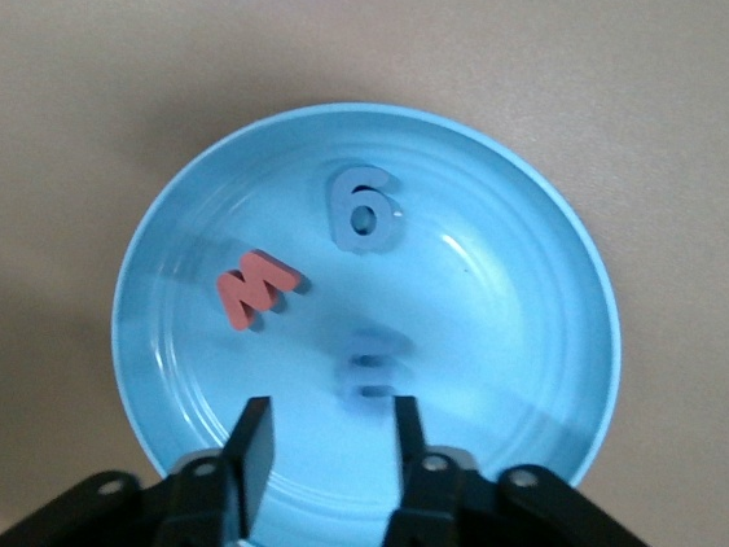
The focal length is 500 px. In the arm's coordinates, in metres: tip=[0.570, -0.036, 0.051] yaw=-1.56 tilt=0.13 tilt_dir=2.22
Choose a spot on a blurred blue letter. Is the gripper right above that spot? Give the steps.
Blurred blue letter: pixel (374, 367)
Spot straight below the gripper: (351, 355)
Offset right in the image ≈ 0.010 m
Offset up in the image ≈ -0.005 m
Image right, in the arm's axes = (cos(yaw), sin(yaw)) = (cos(-1.56), sin(-1.56)) = (0.011, -1.000)
Image up, in the arm's axes = (-sin(yaw), cos(yaw)) = (1.000, 0.011)
Move = offset right * image right + offset up * image up = 0.010 * (0.011, -1.000) + (-0.005) * (1.000, 0.011) = (-0.005, -0.010) m
Goal = tip + move = (0.570, -0.036) + (-0.005, -0.010) = (0.565, -0.046) m
Length of the move = sqrt((-0.005)^2 + (-0.010)^2) = 0.011 m
Lined up (within 0.02 m)? 0.011 < 0.02, so yes
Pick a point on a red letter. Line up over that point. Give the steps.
Red letter: pixel (260, 289)
Spot straight below the gripper: (351, 355)
Offset right in the image ≈ -0.037 m
Offset up in the image ≈ 0.030 m
Image right, in the arm's axes = (cos(yaw), sin(yaw)) = (cos(-1.56), sin(-1.56)) = (0.011, -1.000)
Image up, in the arm's axes = (-sin(yaw), cos(yaw)) = (1.000, 0.011)
Move = offset right * image right + offset up * image up = -0.037 * (0.011, -1.000) + 0.030 * (1.000, 0.011) = (0.030, 0.037) m
Goal = tip + move = (0.570, -0.036) + (0.030, 0.037) = (0.600, 0.001) m
Length of the move = sqrt(0.030^2 + 0.037^2) = 0.048 m
Lined up before the move (within 0.02 m)? 0.048 >= 0.02, so no
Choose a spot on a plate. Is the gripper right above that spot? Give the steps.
Plate: pixel (518, 315)
Spot straight below the gripper: (351, 355)
Offset right in the image ≈ 0.068 m
Offset up in the image ≈ 0.019 m
Image right, in the arm's axes = (cos(yaw), sin(yaw)) = (cos(-1.56), sin(-1.56)) = (0.011, -1.000)
Image up, in the arm's axes = (-sin(yaw), cos(yaw)) = (1.000, 0.011)
Move = offset right * image right + offset up * image up = 0.068 * (0.011, -1.000) + 0.019 * (1.000, 0.011) = (0.020, -0.068) m
Goal = tip + move = (0.570, -0.036) + (0.020, -0.068) = (0.590, -0.104) m
Length of the move = sqrt(0.020^2 + (-0.068)^2) = 0.071 m
Lined up (within 0.02 m)? 0.071 >= 0.02, so no
